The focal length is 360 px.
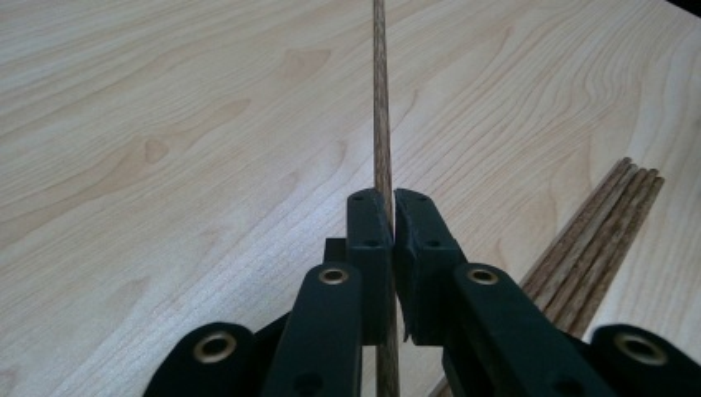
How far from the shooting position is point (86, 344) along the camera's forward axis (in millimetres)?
136

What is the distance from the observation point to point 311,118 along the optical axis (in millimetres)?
206

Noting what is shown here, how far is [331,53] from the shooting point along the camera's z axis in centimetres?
23.6

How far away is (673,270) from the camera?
18.1cm

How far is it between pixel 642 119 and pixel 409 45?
0.164 meters

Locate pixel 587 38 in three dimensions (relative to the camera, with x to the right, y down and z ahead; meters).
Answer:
(0.186, -0.126, 0.280)

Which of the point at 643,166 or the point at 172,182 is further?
the point at 643,166

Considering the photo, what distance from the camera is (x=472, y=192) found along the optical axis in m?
0.192

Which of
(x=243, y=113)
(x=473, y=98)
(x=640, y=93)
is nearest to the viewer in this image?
(x=243, y=113)

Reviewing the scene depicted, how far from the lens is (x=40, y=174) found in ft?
0.556

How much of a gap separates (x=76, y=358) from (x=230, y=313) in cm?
5.7

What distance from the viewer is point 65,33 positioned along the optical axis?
0.218m

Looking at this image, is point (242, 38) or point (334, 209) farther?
point (242, 38)

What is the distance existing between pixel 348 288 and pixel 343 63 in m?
0.194

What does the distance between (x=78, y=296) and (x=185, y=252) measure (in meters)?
0.043

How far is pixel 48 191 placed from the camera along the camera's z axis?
16.6 centimetres

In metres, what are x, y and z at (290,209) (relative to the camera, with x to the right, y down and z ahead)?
(-0.030, 0.005, 0.175)
